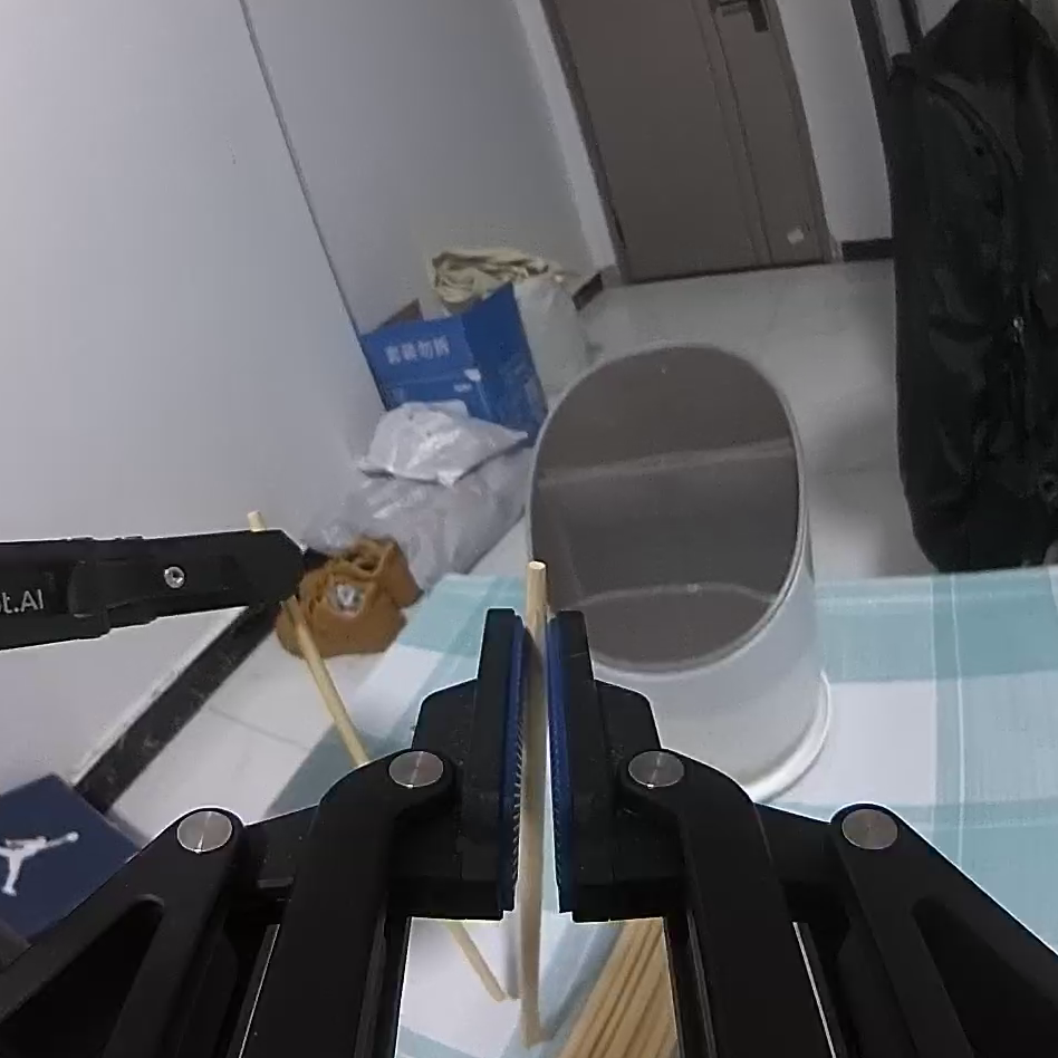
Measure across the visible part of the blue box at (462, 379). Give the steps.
Physical size ≈ 35.1 cm
Edges: (386, 405), (531, 357)
Size in the image = √((531 - 386)² + (405 - 357)²) = 153 px
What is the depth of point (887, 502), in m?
1.063
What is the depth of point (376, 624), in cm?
109.0
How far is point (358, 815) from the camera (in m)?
0.067
